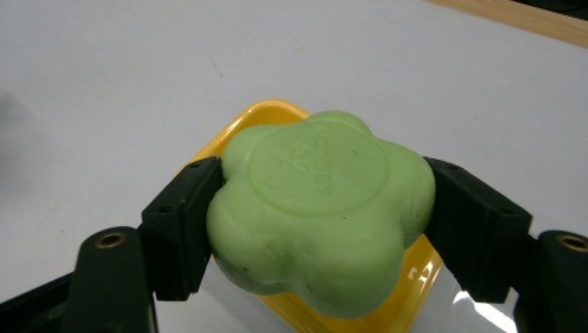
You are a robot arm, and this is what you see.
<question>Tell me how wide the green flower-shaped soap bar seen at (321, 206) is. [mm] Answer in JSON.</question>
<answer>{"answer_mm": 53}</answer>
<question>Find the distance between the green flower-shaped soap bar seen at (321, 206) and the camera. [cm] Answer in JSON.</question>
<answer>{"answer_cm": 7.0}</answer>
